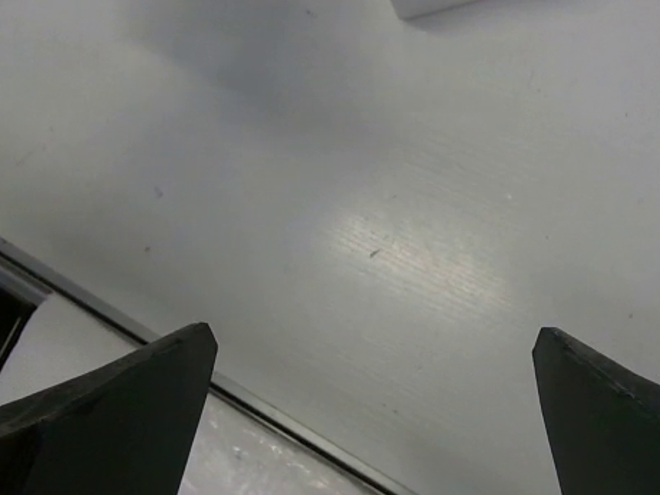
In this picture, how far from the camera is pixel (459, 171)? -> The depth is 12.9 inches.
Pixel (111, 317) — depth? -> 15.5 inches or so.
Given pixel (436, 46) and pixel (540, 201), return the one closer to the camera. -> Pixel (540, 201) is in front.
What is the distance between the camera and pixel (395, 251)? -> 13.0 inches or so.
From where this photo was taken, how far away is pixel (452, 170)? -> Roughly 13.0 inches.
